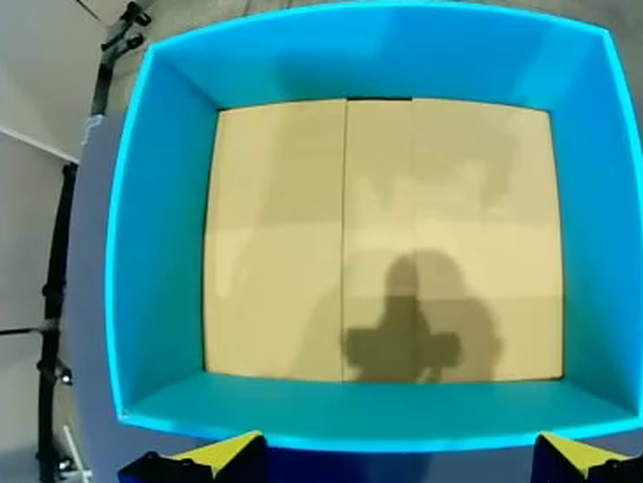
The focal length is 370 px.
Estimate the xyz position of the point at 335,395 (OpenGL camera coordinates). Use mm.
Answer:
(8, -124, -285)

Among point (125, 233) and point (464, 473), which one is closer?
point (125, 233)

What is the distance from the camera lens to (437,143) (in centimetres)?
34.1

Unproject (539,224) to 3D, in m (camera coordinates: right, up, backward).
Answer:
(0.204, 0.021, -0.310)

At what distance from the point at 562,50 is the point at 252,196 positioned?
1.027 ft

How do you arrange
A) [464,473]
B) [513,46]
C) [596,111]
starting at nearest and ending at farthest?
[596,111] → [513,46] → [464,473]

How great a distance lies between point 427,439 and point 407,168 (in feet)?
0.803

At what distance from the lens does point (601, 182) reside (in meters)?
0.225

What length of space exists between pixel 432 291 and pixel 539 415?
150 millimetres

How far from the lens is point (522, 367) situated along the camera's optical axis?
294 millimetres

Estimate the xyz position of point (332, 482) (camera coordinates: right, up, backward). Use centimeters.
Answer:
(0.0, -23.7, -31.7)

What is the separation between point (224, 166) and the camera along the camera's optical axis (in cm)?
38.4

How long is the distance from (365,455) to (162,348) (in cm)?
21.4

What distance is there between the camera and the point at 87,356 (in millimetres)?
402

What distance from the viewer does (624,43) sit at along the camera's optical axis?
103.6 centimetres

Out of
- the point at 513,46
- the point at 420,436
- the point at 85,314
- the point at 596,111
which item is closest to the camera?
the point at 420,436

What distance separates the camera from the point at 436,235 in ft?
1.080

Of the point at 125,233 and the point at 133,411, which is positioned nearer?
the point at 133,411

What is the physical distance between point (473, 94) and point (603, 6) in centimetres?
161.1

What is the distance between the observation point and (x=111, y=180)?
425 mm

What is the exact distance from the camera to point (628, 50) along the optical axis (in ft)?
3.378

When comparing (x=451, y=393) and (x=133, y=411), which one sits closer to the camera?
(x=133, y=411)

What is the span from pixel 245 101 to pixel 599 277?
377 millimetres
